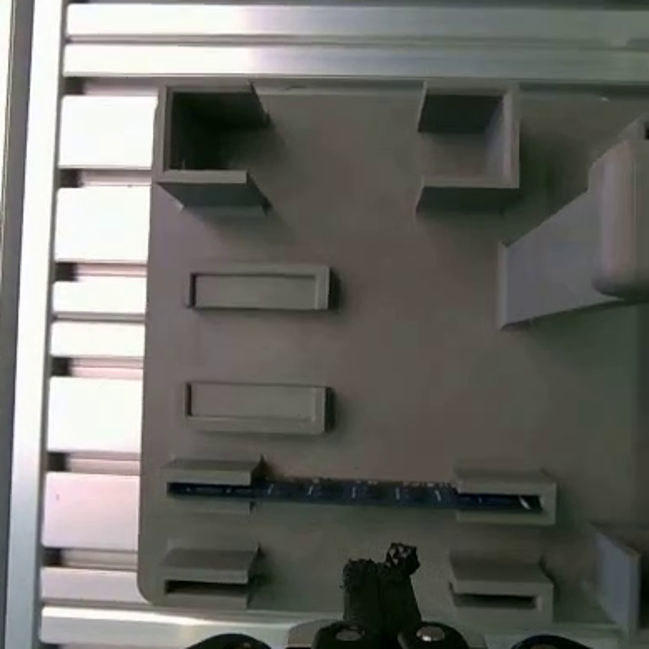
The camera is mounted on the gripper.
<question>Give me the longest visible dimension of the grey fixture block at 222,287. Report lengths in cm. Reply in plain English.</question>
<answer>Maybe 5.6 centimeters.</answer>
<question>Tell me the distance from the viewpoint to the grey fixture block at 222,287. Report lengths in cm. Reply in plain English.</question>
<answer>Around 25.7 centimeters.</answer>
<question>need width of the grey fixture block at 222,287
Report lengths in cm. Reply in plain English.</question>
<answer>The grey fixture block at 222,287: about 1.7 centimeters.</answer>
